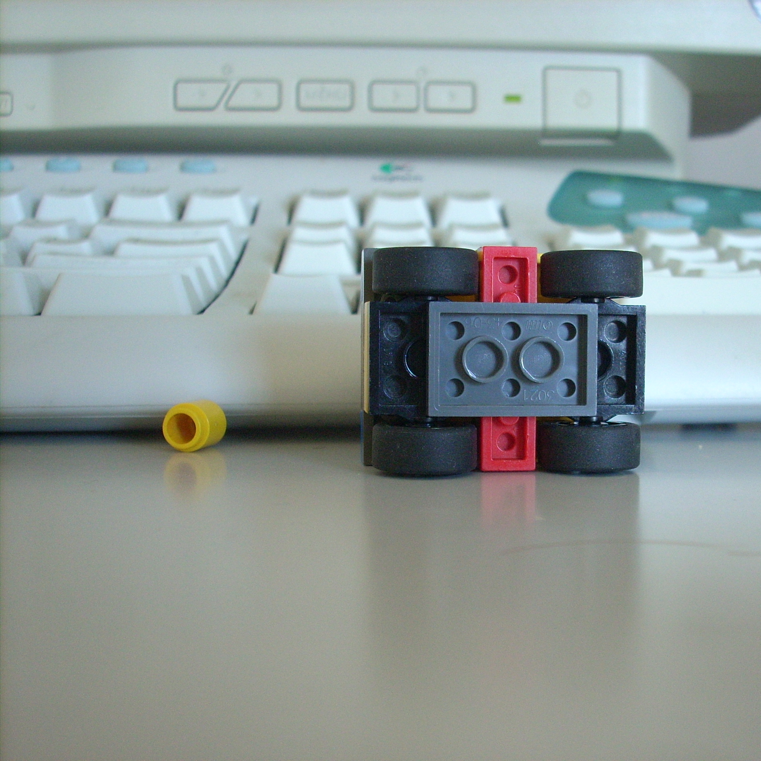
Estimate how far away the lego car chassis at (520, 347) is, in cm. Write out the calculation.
Edges: (362, 360), (645, 360)
True size ≈ 4.2 cm
Apparent size = 645 - 362 = 283 px
Focal length ≈ 1350 px
Depth = focal length * true size / apparent size = 1350 * 4.2 / 283 = 20.0 cm
